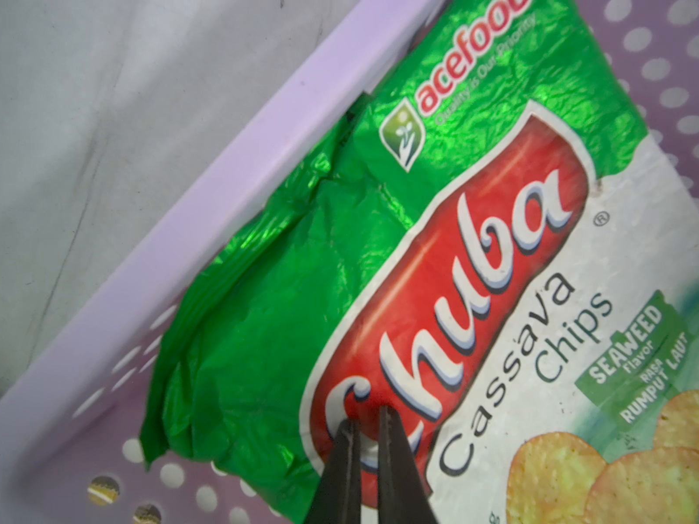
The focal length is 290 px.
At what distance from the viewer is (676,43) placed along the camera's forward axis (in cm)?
10.3

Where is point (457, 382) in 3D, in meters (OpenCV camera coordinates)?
(0.036, 0.037, 0.097)

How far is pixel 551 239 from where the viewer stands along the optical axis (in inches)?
4.21

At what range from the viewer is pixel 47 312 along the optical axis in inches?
5.18

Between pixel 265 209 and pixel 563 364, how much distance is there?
123 millimetres

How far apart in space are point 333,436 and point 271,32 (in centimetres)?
15.9

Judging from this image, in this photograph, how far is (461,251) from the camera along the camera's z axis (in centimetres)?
9.3

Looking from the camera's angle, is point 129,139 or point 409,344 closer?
point 409,344

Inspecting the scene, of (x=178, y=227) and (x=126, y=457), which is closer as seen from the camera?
(x=178, y=227)

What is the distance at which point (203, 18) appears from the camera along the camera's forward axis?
13.2cm

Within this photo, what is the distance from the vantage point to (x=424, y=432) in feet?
0.31

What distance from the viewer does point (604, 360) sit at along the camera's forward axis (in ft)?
0.38

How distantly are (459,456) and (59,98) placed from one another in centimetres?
20.7

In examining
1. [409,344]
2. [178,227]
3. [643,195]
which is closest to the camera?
[178,227]

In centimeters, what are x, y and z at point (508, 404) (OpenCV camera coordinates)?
(6.0, 5.0, 11.0)

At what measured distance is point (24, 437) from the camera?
0.07 m

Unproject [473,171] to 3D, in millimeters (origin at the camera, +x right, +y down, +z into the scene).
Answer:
(39, -26, 91)

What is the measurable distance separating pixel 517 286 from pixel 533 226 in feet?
0.07

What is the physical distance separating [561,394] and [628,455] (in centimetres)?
4.0

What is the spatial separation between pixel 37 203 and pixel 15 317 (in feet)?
0.16

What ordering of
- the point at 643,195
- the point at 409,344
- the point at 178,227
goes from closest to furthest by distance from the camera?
the point at 178,227 → the point at 409,344 → the point at 643,195

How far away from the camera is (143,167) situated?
133mm

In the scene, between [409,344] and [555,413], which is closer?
[409,344]
